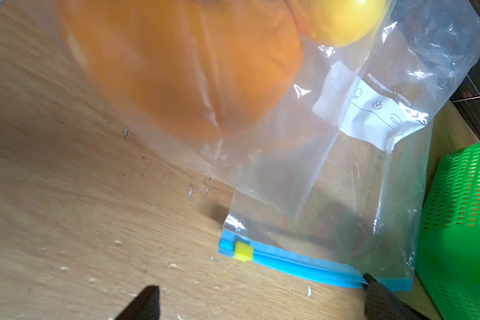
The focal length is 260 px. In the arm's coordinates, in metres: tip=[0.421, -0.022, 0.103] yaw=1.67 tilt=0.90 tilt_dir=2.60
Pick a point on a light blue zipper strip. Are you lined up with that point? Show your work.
Light blue zipper strip: at (321, 271)
Going straight down, the gripper lands at: (173, 258)
Error right in the image ≈ 0.126 m
Error up in the image ≈ -0.022 m
Image right, in the arm's axes = (cos(yaw), sin(yaw)) = (cos(1.67), sin(1.67)) = (-0.099, 0.995)
Image up, in the arm's axes = (-sin(yaw), cos(yaw)) = (-0.995, -0.099)
Move = error right · image right + error up · image up = 0.126 · (-0.099, 0.995) + (-0.022) · (-0.995, -0.099) = (0.009, 0.128) m
Target = tip + move = (0.421, -0.022) + (0.009, 0.128) = (0.430, 0.106) m
Length of the move = √(0.009² + 0.128²) = 0.128 m
Lined up (within 0.02 m)? 0.128 ≥ 0.02, so no
